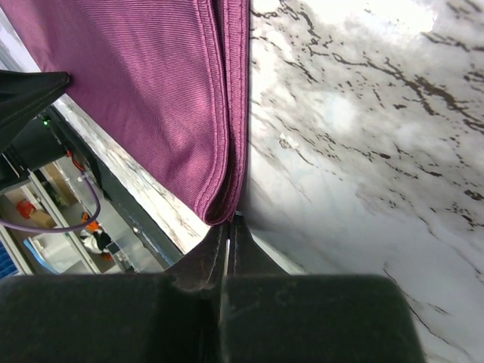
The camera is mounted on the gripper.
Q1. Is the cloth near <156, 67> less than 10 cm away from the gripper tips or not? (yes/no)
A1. Yes.

